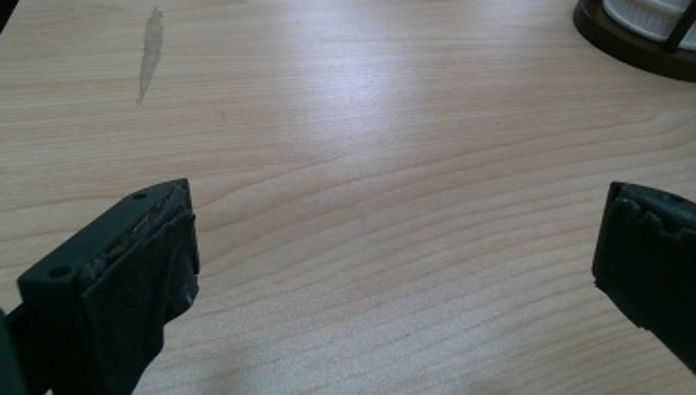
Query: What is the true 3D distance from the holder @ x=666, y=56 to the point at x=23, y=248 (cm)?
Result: The distance of the holder @ x=666, y=56 from the point at x=23, y=248 is about 30.3 cm.
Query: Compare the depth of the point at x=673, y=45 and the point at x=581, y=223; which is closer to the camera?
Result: From the camera's viewpoint, the closer of the point at x=673, y=45 and the point at x=581, y=223 is the point at x=581, y=223.
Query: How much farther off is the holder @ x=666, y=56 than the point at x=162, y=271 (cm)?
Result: The camera's distance to the holder @ x=666, y=56 is greater than its distance to the point at x=162, y=271 by 14.4 cm.
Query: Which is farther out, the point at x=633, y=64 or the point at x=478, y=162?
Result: In this photo, of the point at x=633, y=64 and the point at x=478, y=162, the more distant one is the point at x=633, y=64.
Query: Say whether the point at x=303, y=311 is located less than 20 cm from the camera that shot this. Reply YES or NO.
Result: YES
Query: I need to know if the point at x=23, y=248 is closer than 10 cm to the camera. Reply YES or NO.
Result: NO
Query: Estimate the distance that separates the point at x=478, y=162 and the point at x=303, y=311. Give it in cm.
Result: The direct distance between the point at x=478, y=162 and the point at x=303, y=311 works out to 9.5 cm.
